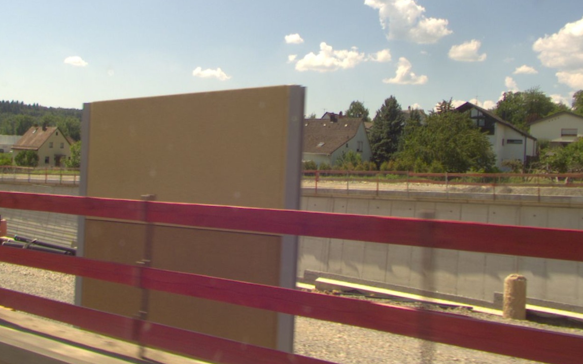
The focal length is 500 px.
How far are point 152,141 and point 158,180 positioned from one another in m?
0.77

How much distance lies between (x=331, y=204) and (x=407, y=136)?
41981 mm

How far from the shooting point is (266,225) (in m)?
8.67

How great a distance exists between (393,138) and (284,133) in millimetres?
68025

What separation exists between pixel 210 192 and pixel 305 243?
22.7 metres

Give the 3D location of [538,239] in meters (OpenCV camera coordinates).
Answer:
(12.07, 2.67, 26.94)

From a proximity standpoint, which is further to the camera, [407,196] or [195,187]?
[407,196]

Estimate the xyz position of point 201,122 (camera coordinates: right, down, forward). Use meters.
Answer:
(-1.68, -1.06, 9.17)

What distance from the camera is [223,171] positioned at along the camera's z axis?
902 cm

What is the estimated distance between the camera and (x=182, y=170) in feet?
30.8

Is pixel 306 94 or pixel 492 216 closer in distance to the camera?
pixel 306 94

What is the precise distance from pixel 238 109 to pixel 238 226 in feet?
6.64

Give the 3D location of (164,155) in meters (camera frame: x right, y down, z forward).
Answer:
(-2.49, -0.49, 9.55)

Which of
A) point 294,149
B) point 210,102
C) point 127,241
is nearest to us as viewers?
point 294,149

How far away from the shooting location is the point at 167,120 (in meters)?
9.50

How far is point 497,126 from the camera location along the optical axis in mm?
75477

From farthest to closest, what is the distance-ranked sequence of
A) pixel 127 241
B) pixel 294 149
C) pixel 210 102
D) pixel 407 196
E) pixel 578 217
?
pixel 407 196, pixel 578 217, pixel 127 241, pixel 210 102, pixel 294 149

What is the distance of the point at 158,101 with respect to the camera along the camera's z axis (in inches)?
378

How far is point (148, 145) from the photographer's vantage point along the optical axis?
974 centimetres

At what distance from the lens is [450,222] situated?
28597 mm

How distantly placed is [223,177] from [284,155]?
4.19 ft

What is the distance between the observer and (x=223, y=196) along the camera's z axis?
903cm

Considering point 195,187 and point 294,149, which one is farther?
point 195,187
